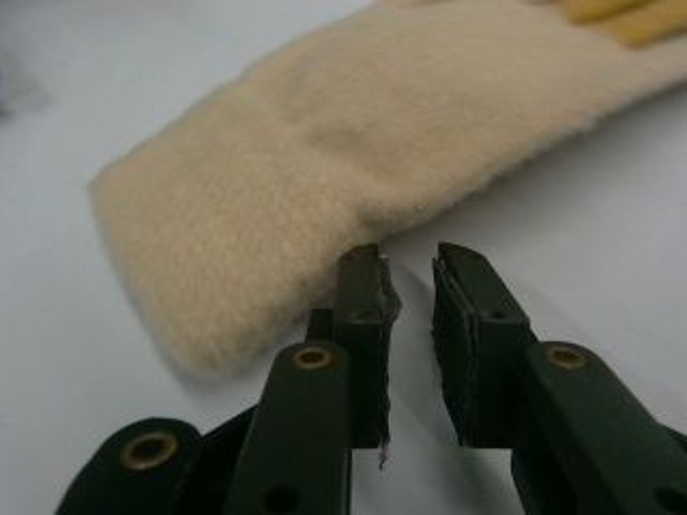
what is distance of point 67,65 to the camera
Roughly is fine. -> roughly 19 cm
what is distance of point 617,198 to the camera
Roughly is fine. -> roughly 12 cm
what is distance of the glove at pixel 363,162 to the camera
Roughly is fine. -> roughly 11 cm
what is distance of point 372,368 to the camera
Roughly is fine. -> roughly 7 cm
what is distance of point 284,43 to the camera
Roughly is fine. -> roughly 18 cm
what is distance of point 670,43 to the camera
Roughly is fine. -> roughly 14 cm
